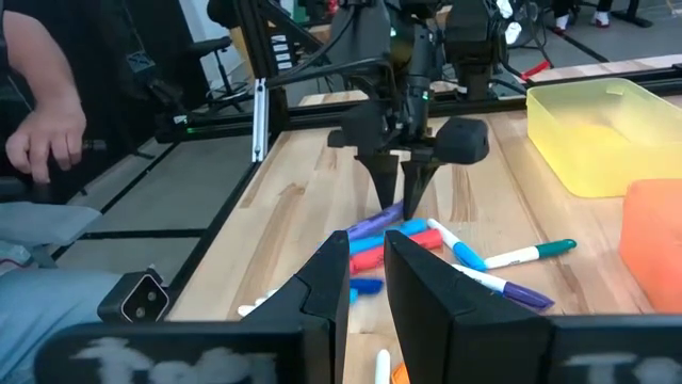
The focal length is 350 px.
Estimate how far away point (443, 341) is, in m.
0.066
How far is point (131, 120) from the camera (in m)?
3.103
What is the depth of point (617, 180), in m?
0.364
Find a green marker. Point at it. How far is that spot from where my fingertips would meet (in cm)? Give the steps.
Where the fingertips would meet: at (372, 249), depth ≈ 10.9 cm
Green marker: at (548, 250), depth ≈ 32.3 cm
Forward = object depth - fingertip depth = 32.3 - 10.9 = 21.4 cm
Right of the fingertips ≈ 18.7 cm
Down from the fingertips ≈ 3.8 cm
Straight-line distance = √(forward² + right² + down²) = √(21.4² + 18.7² + 3.8²) = 28.7 cm
